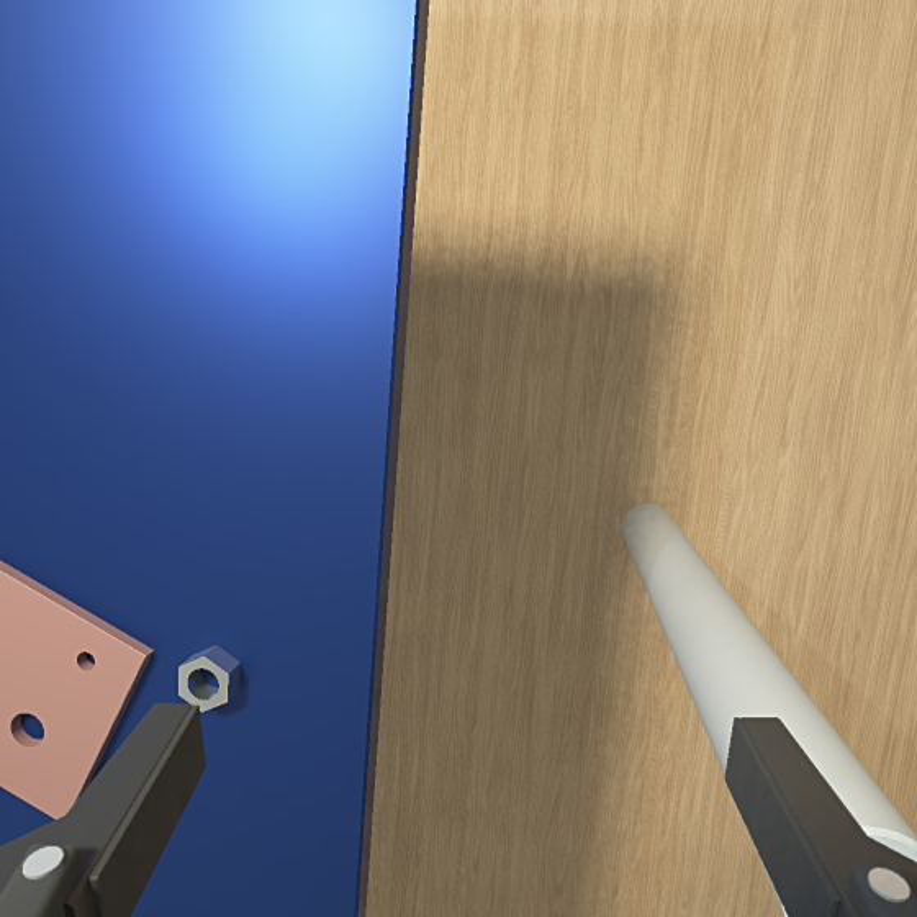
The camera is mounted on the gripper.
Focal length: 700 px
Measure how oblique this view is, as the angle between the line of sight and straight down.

Approx. 11 degrees

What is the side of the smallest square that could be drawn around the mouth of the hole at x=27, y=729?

Approx. 24 mm

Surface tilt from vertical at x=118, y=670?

Approx. 90 degrees

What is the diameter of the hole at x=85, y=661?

Approx. 13 mm

